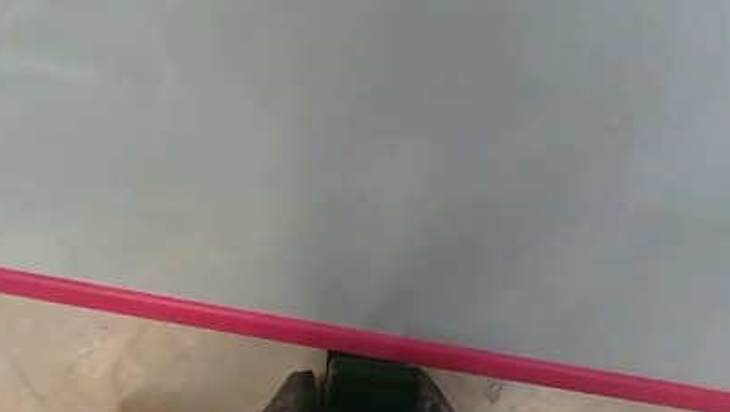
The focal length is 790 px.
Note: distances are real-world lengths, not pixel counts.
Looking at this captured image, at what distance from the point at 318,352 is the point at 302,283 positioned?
0.045ft

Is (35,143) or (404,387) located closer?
(404,387)

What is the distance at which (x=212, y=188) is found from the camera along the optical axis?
150mm

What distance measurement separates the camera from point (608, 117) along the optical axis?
140 mm

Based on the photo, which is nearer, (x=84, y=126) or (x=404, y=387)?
(x=404, y=387)

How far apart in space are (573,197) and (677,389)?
4.3 cm

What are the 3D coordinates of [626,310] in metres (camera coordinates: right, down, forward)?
(0.051, 0.021, 0.152)

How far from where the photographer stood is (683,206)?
0.482 feet

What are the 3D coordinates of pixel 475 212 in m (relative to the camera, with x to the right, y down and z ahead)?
(0.021, 0.001, 0.149)

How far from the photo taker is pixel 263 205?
0.491 ft

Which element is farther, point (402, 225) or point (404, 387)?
point (402, 225)

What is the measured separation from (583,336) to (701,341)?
0.92 inches

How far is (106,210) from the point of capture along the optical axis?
0.15 m

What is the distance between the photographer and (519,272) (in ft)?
0.50

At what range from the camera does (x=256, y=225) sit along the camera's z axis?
0.15 m

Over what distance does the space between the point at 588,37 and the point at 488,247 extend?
0.04m

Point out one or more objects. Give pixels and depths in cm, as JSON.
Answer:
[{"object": "whiteboard", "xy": [433, 75], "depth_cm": 13.9}]

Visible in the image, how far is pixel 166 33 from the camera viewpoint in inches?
5.59
